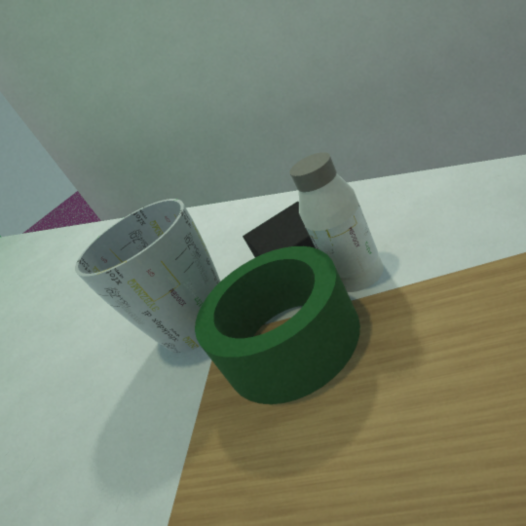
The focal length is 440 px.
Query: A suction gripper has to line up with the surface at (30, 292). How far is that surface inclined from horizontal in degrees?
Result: 0 degrees
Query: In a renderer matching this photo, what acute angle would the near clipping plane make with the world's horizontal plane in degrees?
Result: 60 degrees
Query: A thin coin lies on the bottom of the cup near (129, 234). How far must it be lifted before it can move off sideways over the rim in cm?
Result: 9.6 cm
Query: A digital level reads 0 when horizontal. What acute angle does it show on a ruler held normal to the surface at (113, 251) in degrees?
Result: 5 degrees
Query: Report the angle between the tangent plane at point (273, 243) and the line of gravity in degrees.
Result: 90 degrees
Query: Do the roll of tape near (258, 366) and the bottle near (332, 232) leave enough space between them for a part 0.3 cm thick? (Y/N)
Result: Y
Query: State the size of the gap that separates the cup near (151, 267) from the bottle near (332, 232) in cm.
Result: 8.4 cm
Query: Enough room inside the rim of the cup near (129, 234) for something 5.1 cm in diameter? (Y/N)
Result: Y
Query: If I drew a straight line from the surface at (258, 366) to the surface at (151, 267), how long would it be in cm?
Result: 10.9 cm
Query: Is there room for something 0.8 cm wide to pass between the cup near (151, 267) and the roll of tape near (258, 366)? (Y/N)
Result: Y
